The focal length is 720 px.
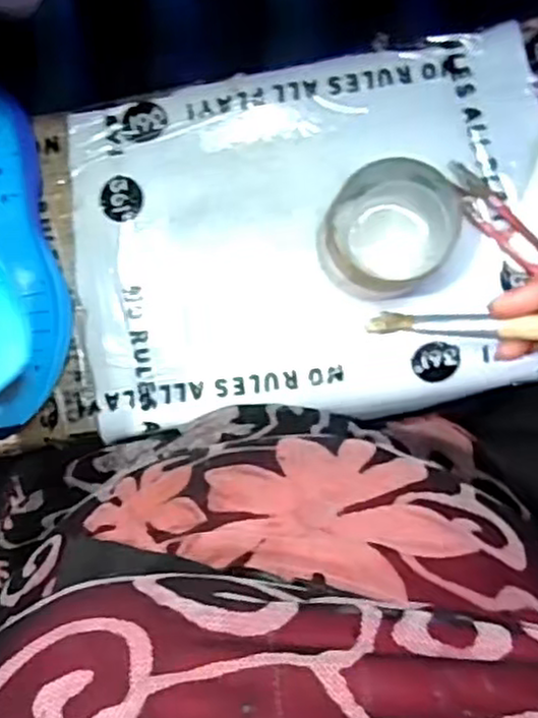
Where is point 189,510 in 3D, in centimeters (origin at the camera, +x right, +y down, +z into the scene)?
(-4.1, 7.7, 36.0)

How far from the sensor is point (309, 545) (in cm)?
33.0

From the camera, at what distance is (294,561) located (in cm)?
32.5

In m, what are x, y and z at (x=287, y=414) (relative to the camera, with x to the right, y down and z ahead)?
(0.011, 0.040, 0.518)

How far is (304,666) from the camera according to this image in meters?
0.228

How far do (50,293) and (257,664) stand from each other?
346mm

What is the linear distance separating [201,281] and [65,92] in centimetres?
21.6

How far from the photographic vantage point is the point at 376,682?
232mm

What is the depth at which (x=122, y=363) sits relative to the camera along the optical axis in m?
0.514

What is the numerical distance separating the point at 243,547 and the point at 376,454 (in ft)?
0.365

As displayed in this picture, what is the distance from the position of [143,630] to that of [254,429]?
274 mm

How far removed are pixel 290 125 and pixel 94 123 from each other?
0.470 ft

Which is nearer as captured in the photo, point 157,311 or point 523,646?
point 523,646

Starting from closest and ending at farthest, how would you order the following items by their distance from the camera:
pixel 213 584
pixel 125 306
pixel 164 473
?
pixel 213 584 < pixel 164 473 < pixel 125 306

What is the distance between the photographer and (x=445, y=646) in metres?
0.255

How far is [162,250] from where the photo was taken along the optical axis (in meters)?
0.522

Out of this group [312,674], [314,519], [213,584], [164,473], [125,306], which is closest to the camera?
[312,674]

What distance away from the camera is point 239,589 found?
0.859 feet

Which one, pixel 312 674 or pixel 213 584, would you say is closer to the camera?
pixel 312 674

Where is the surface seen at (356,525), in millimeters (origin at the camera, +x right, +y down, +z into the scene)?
(40, 80, 349)

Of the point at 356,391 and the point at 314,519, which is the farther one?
the point at 356,391

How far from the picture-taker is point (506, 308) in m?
0.352

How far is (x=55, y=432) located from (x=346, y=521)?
252 millimetres
